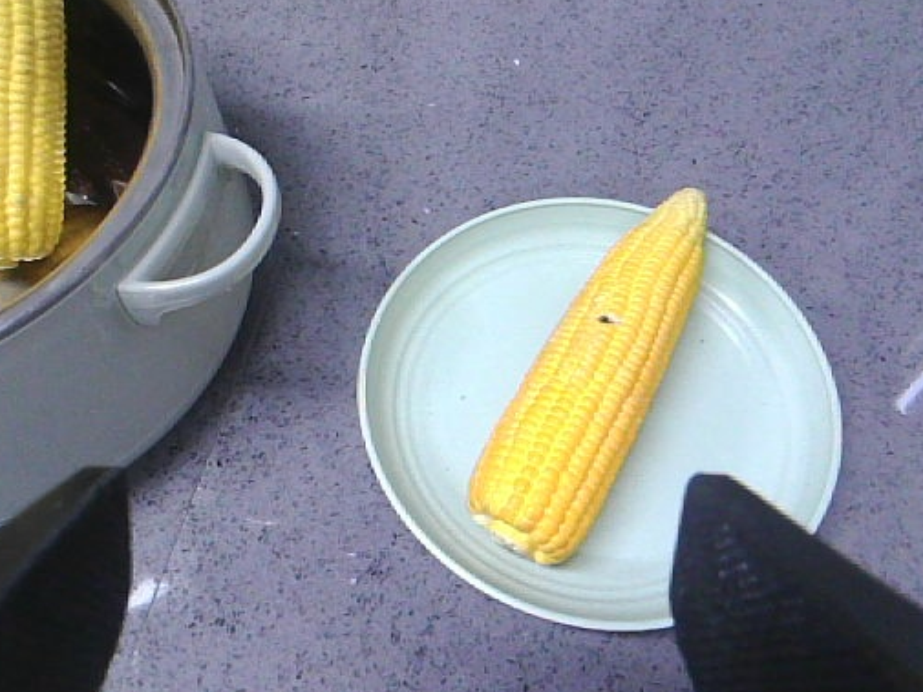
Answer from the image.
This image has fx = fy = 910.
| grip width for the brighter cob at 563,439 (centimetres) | 4.5 |
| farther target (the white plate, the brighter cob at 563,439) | white plate |
